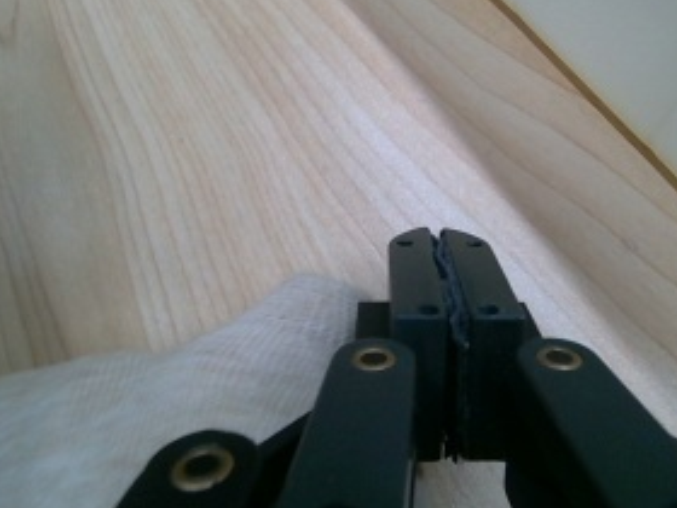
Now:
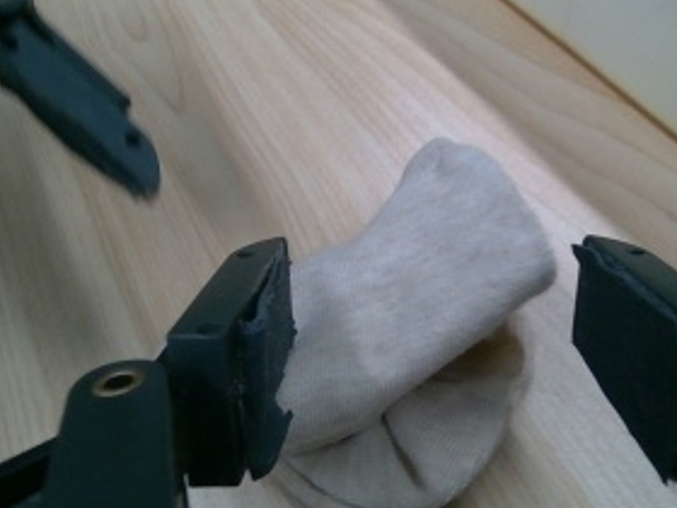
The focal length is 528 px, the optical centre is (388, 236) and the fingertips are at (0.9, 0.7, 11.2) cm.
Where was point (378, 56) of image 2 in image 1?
[285, 5]
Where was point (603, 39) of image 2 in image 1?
[562, 12]
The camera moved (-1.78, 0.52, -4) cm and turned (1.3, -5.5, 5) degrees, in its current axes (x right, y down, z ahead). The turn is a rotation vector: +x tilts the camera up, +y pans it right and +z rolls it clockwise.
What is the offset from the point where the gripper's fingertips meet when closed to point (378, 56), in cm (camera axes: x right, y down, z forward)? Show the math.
Match in image 1: (285, 5)
Lens distortion: small
Corrected for the turn = (285, 5) rotated by (-1.3, 5.5, -5) degrees = (319, 30)
Disparity in x = 319 - 378 = -59 px
Pixels from centre = 319 - 388 = -69 px
Depth = (focal length * move right - pixels from centre * move ahead) / disparity = (528 * (-1.78) - (-69) * (-4)) / (-59) = (-939.84 - 276) / (-59) = -1215.84 / (-59) = 20.6 cm
Right of the camera = (x - centre x) * depth / focal length = (378 - 388) * 20.6 / 528 = -0.4 cm
Down from the camera = (y - centre y) * depth / focal length = (56 - 236) * 20.6 / 528 = -7.0 cm
From the fingertips = (right, down, depth) - fingertips = (-0.4, -7.0, 20.6) - (0.9, 0.7, 11.2) = (-1.3, -7.7, 9.4) cm
Is that point where the fingertips would close? no
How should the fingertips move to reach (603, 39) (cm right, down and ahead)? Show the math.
Match in image 1: (562, 12)
Lens distortion: small
Corrected for the turn = (562, 12) rotated by (-1.3, 5.5, -5) degrees = (598, 2)
Disparity in y = 2 - 39 = -37 px
Pixels from centre = 2 - 236 = -234 px
Depth = (focal length * move down - pixels from centre * move ahead) / disparity = (528 * 0.52 - (-234) * (-4)) / (-37) = (274.56 - 936) / (-37) = -661.44 / (-37) = 17.9 cm
Right of the camera = (x - centre x) * depth / focal length = (603 - 388) * 17.9 / 528 = 7.3 cm
Down from the camera = (y - centre y) * depth / focal length = (39 - 236) * 17.9 / 528 = -6.7 cm
From the fingertips = (right, down, depth) - fingertips = (7.3, -6.7, 17.9) - (0.9, 0.7, 11.2) = (6.4, -7.4, 6.7) cm
Is that point where the fingertips would close? no
